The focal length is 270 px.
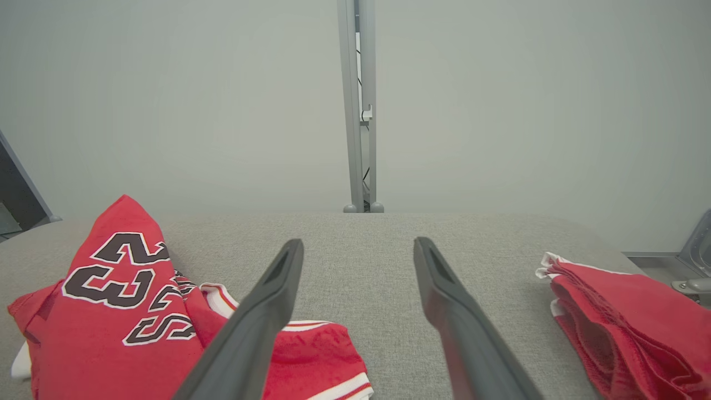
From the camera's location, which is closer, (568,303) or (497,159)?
(568,303)

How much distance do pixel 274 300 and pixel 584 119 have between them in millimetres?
830

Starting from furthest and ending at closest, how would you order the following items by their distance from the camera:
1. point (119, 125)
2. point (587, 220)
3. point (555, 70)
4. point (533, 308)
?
1. point (587, 220)
2. point (119, 125)
3. point (555, 70)
4. point (533, 308)

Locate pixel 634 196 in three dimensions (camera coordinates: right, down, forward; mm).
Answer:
(753, -71, 709)

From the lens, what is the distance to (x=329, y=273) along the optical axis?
1.071 feet

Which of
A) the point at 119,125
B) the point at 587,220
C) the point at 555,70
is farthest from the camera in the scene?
the point at 587,220

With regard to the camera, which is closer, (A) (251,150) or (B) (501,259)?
(B) (501,259)

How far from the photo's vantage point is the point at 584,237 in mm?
405

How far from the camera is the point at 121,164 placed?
75.6 cm

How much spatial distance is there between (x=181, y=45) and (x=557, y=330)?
2.768 ft

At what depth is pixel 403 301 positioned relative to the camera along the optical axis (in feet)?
0.932

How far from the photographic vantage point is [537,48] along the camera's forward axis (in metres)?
0.566

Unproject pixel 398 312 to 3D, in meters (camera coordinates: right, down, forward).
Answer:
(0.043, 0.089, 0.271)

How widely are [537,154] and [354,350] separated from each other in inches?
27.73

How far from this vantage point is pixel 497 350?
62mm

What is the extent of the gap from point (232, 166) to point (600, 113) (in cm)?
92.1

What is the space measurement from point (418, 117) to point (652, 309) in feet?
1.828

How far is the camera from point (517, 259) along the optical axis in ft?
1.129

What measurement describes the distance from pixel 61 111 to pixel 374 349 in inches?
39.03

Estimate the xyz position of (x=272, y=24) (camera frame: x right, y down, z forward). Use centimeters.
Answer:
(-17.6, -42.6, 57.8)

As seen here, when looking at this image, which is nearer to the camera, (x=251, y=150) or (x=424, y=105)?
(x=424, y=105)

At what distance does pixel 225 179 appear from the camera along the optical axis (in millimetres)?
766

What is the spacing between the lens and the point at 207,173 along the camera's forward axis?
758 mm
